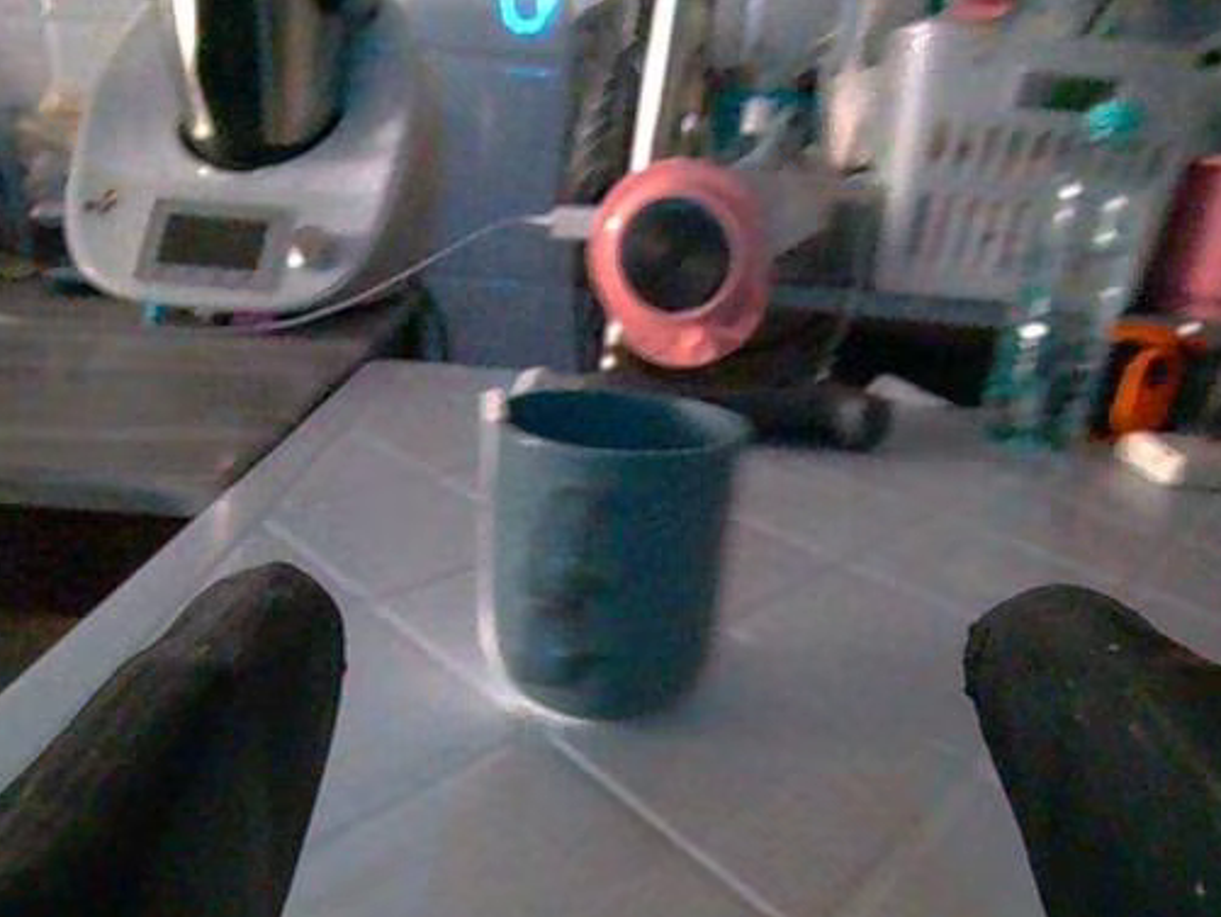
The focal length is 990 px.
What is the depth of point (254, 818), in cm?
7.7
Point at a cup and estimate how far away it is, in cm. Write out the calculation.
Pixel: (606, 550)
Edges: (491, 532), (720, 573)
Apparent span = √((720 − 491)² + (573 − 532)²) = 233 px
Physical span ≈ 7.2 cm
Depth = focal length × physical span ÷ apparent span = 990 × 7.2 ÷ 233 = 30.6 cm
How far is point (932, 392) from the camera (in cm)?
86.3
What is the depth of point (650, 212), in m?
0.718
